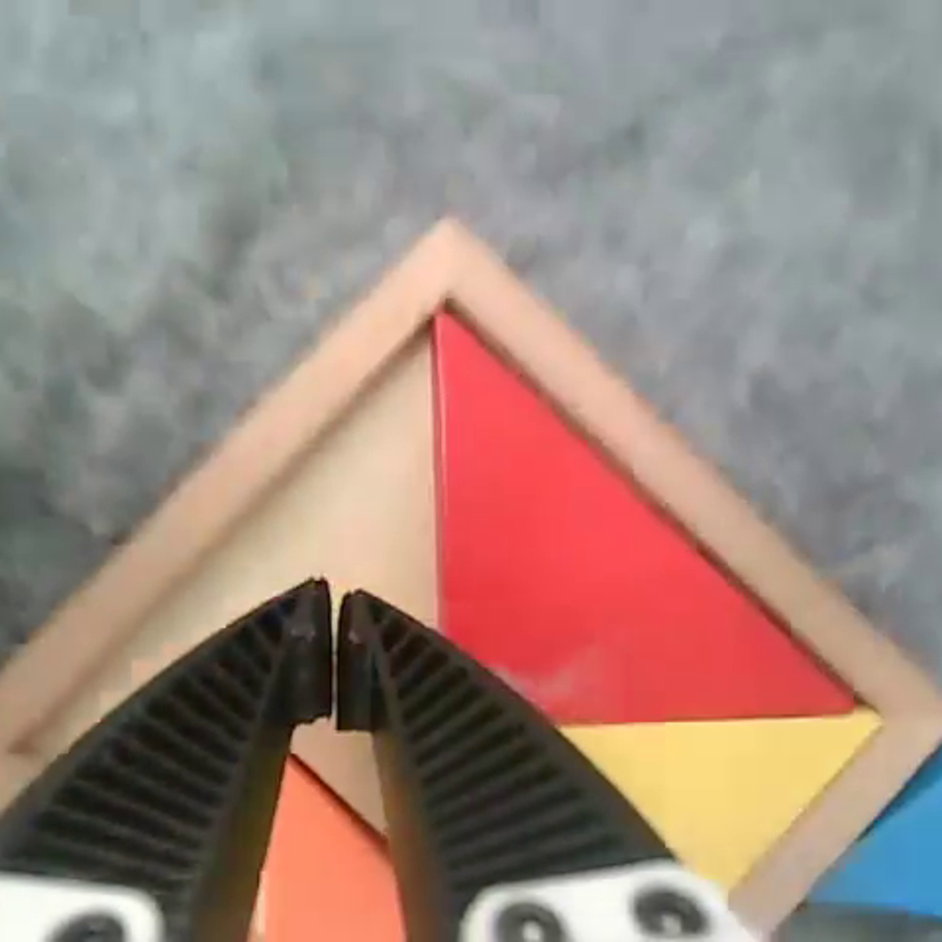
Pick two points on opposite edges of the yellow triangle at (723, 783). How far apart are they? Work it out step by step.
Actual size: about 2.7 cm
Edges: (720, 720), (730, 885)
Size in the image = sqrt((730 - 720)^2 + (885 - 720)^2) = 165 px
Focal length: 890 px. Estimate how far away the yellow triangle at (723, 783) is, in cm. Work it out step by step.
Depth = focal length * actual size / size in the image = 890 * 2.7 / 165 = 14.6 cm
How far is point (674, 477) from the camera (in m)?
0.148
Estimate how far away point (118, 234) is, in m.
0.152
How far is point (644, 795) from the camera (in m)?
0.147
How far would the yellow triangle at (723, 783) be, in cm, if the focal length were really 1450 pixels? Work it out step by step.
Depth = focal length * actual size / size in the image = 1450 * 2.7 / 165 = 23.7 cm
